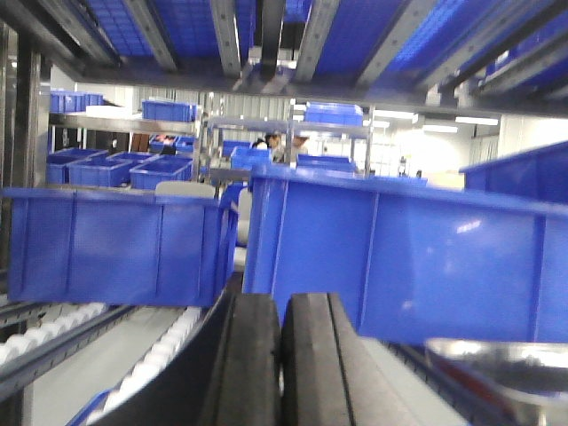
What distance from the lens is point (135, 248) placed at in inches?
27.35

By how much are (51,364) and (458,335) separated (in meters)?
0.455

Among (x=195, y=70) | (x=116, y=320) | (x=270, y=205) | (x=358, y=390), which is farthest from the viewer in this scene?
(x=195, y=70)

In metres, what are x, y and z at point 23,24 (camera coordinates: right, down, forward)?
(-0.457, -0.312, 0.816)

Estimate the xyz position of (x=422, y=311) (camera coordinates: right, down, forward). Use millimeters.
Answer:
(168, 132, 493)

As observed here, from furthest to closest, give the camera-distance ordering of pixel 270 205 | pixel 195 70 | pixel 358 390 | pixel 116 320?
1. pixel 195 70
2. pixel 116 320
3. pixel 270 205
4. pixel 358 390

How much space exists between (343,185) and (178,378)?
41.7 cm

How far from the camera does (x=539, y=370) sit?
0.467 metres

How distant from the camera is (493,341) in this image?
1.616ft

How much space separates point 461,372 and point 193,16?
0.709 m

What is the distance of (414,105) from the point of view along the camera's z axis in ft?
3.120

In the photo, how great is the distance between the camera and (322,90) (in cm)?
94.8

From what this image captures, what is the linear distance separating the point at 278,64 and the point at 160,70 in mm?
252

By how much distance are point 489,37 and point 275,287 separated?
0.603 meters

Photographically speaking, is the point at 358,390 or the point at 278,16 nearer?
the point at 358,390

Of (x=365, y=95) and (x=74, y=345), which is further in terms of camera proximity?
(x=365, y=95)

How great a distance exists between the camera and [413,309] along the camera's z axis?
1.616ft

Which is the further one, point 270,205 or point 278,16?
point 278,16

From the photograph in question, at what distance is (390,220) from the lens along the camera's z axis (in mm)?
489

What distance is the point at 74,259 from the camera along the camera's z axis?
2.262 ft

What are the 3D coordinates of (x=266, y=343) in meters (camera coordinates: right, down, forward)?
(-0.001, 0.029, 0.087)

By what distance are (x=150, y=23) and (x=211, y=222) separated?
38.8cm

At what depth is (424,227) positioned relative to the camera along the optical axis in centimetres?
49.2
